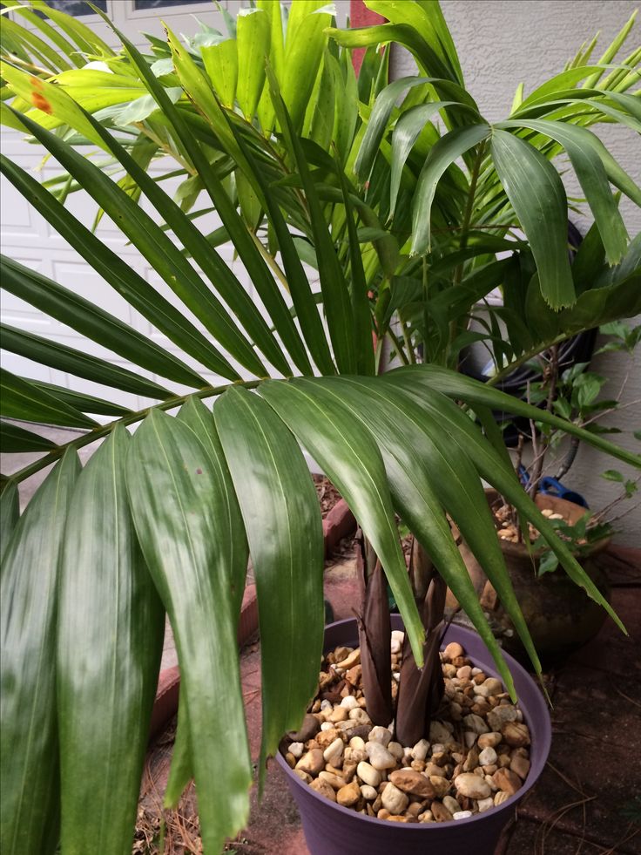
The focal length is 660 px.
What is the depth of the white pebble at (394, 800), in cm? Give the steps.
Edge pixels: (382, 791), (405, 810)
True size ~ 4.1 cm
Size in pixels = sqrt((405 - 382)**2 + (810 - 791)**2) = 30 px
Depth = focal length * true size / size in pixels = 660 * 4.1 / 30 = 90.2 cm
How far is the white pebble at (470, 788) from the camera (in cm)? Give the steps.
Edge pixels: (454, 786), (490, 786)
True size ~ 5.1 cm
Size in pixels = 490 - 454 = 36 px
Depth = focal length * true size / size in pixels = 660 * 5.1 / 36 = 93.5 cm
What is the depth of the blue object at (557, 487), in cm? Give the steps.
Edge pixels: (518, 474), (584, 499)
True size ~ 18.9 cm
Size in pixels = sqrt((584 - 518)**2 + (499 - 474)**2) = 71 px
Depth = focal length * true size / size in pixels = 660 * 18.9 / 71 = 175.7 cm
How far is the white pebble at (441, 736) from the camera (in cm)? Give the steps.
Edge pixels: (437, 720), (437, 751)
True size ~ 4.7 cm
Size in pixels = 751 - 720 = 31 px
Depth = focal length * true size / size in pixels = 660 * 4.7 / 31 = 100.1 cm
